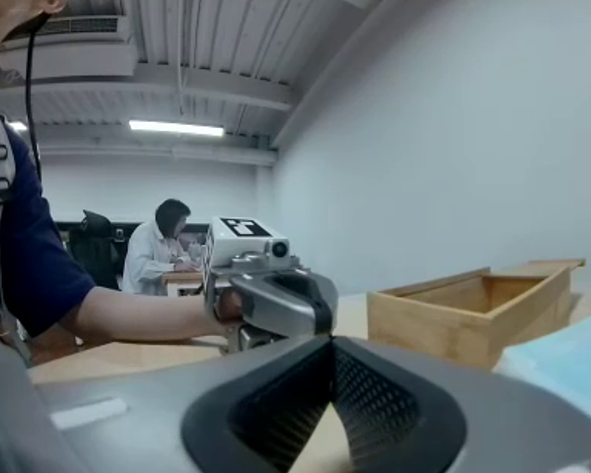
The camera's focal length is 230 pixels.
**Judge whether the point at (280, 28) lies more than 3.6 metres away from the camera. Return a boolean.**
false

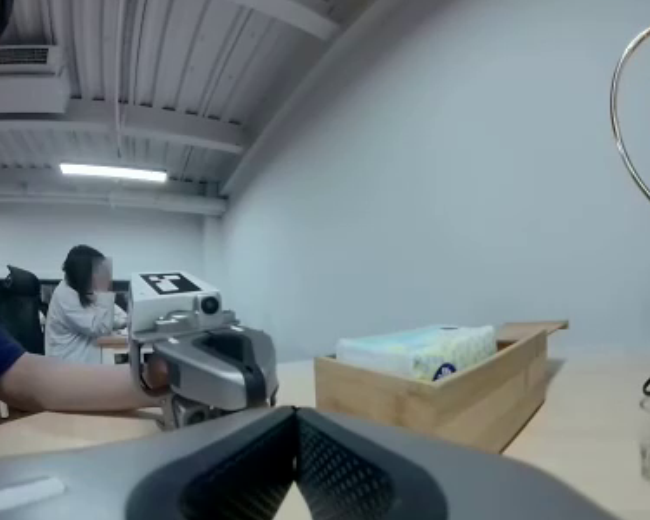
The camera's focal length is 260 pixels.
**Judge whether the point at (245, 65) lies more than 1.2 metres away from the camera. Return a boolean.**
true

